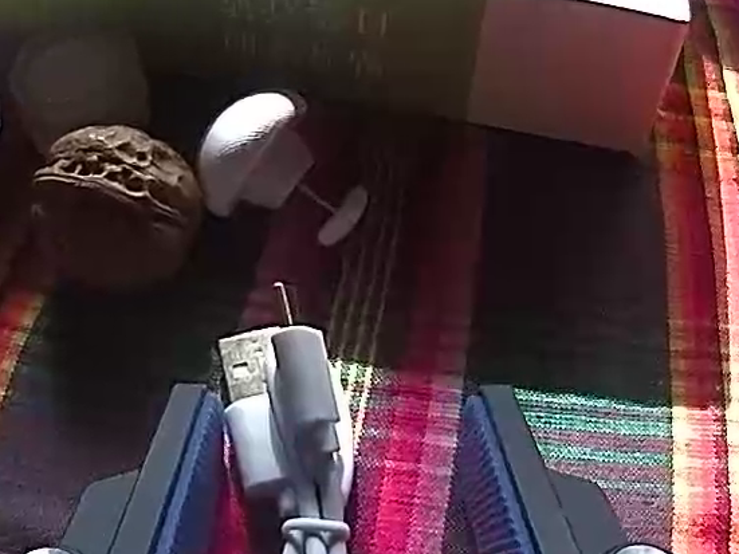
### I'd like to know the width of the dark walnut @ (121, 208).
2.9cm

